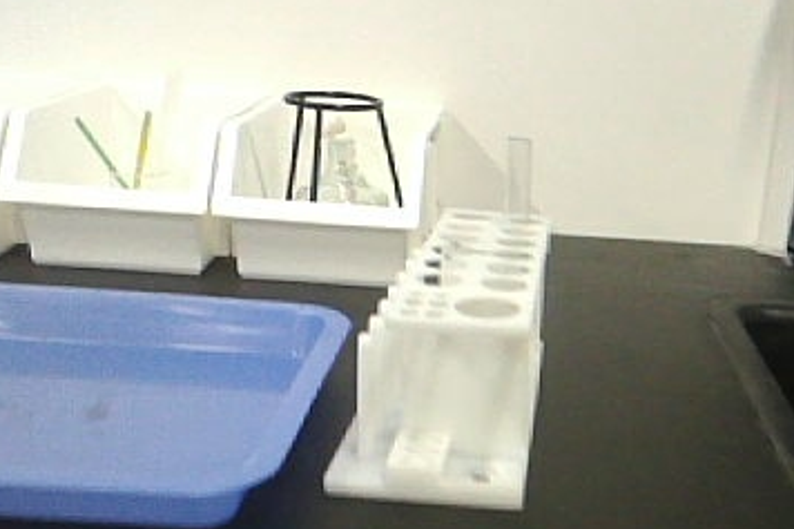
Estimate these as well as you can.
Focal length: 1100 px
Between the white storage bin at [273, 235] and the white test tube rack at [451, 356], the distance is 35.6 centimetres.
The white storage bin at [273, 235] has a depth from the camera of 85.3 centimetres.
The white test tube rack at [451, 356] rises 9.8 centimetres from the countertop.
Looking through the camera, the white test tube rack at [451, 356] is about 55.6 centimetres away.
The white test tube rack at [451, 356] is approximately 9.4 centimetres in width.
